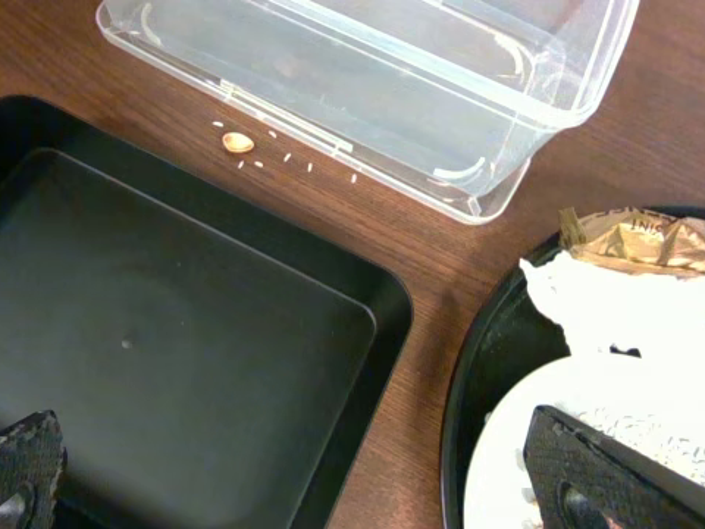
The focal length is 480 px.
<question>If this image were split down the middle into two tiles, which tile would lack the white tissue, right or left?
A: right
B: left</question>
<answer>B: left</answer>
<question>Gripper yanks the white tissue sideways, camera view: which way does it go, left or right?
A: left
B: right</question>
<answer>A: left</answer>
